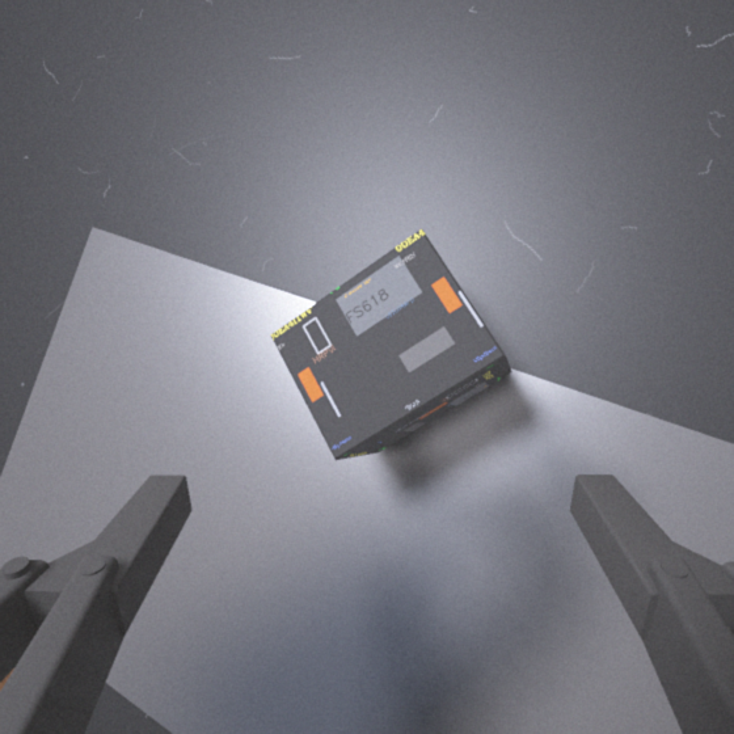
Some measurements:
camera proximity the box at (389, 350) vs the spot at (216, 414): The box at (389, 350).
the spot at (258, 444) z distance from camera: 258 millimetres.
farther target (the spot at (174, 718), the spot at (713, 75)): The spot at (174, 718).
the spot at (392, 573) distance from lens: 229 millimetres.
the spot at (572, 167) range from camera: 225 millimetres.
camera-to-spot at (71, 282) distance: 313 millimetres.
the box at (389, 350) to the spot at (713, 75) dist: 184 millimetres.
